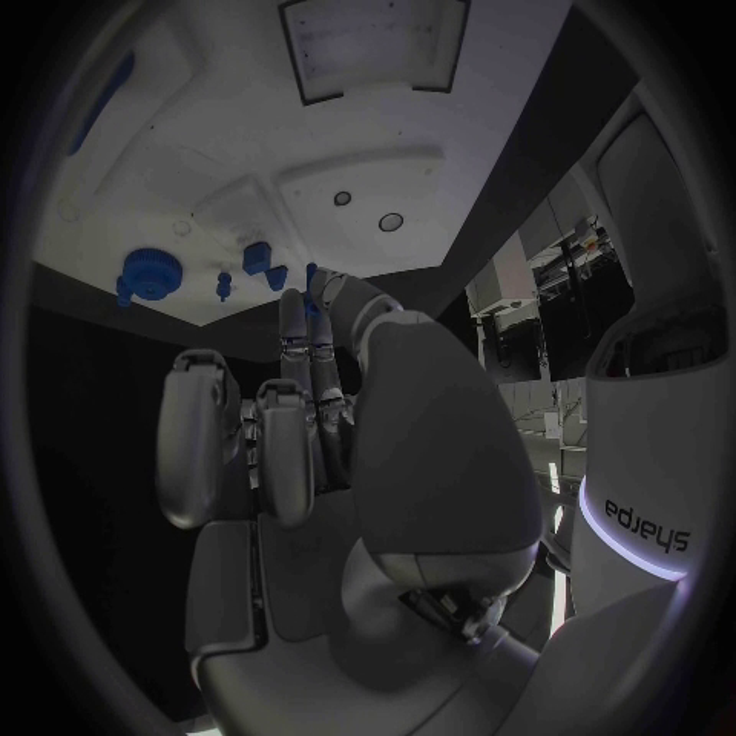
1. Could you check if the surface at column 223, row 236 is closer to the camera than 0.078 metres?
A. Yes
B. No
B
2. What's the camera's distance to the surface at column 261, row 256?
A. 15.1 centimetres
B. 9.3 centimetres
A
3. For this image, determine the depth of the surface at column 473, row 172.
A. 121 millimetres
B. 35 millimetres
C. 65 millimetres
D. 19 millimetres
A
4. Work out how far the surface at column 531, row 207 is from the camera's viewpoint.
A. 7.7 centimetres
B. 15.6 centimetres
B
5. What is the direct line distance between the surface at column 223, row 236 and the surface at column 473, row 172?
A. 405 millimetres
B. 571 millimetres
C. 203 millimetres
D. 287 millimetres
C
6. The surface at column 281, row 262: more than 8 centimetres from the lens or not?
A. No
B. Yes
B
